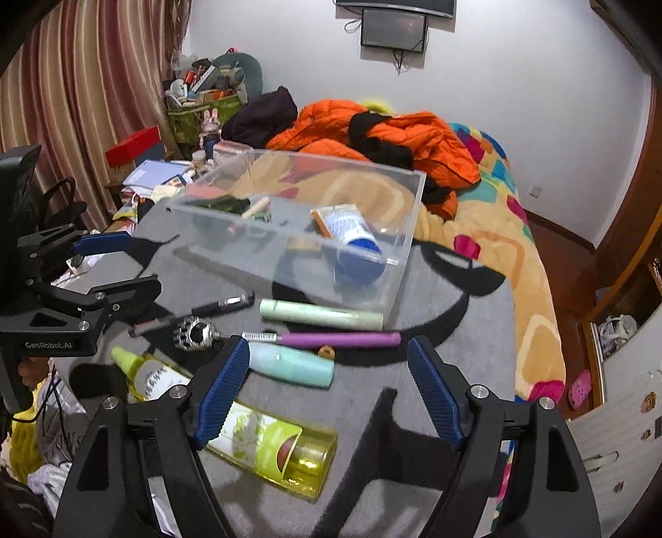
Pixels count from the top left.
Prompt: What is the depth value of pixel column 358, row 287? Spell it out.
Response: Eight inches.

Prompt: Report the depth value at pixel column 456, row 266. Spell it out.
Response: Ten inches.

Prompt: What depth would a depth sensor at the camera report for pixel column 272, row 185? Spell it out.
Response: Fourteen inches.

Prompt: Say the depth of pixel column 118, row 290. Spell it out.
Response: Five inches.

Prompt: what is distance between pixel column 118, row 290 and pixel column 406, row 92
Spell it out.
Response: Seventy-two inches.

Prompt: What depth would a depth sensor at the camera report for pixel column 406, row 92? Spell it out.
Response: Fifty-two inches.

